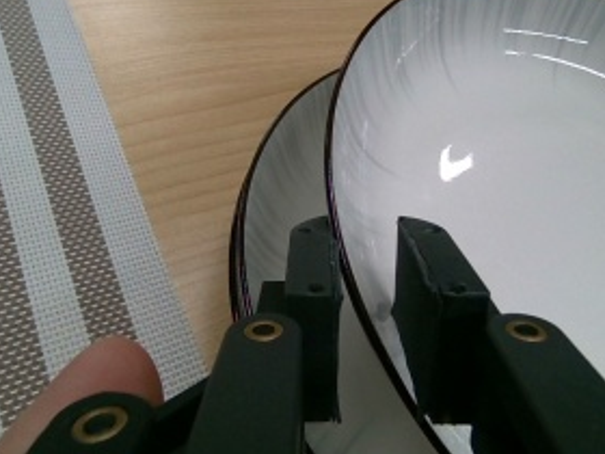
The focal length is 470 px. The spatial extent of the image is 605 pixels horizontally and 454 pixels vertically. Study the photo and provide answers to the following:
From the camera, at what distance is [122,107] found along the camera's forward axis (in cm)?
17.4

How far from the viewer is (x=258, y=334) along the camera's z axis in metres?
0.072

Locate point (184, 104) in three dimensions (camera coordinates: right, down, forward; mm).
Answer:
(-45, -47, 183)

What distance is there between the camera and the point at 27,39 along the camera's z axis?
0.176 metres

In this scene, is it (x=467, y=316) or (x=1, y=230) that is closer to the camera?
(x=467, y=316)

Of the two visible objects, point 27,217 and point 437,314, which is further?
point 27,217

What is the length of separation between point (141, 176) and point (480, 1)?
0.130 metres

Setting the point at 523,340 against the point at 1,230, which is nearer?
the point at 523,340

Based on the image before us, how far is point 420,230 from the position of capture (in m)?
0.091

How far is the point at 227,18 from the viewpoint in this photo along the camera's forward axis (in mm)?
217

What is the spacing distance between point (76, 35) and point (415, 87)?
131mm

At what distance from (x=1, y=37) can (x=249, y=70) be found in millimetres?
91

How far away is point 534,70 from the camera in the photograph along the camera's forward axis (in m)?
0.172

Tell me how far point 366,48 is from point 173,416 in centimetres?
10.0

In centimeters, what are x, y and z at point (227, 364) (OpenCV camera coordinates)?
(-1.0, 1.9, 6.4)

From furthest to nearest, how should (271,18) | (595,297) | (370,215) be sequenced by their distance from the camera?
1. (271,18)
2. (595,297)
3. (370,215)

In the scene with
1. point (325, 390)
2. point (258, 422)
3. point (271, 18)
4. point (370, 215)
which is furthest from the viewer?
point (271, 18)

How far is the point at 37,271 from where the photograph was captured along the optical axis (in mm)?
135

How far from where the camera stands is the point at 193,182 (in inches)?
6.51

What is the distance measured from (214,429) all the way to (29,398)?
0.088 m

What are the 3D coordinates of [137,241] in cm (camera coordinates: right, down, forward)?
(-5.1, 0.4, 14.8)

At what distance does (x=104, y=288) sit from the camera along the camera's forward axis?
0.138 m

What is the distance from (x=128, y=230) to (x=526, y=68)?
15.2cm
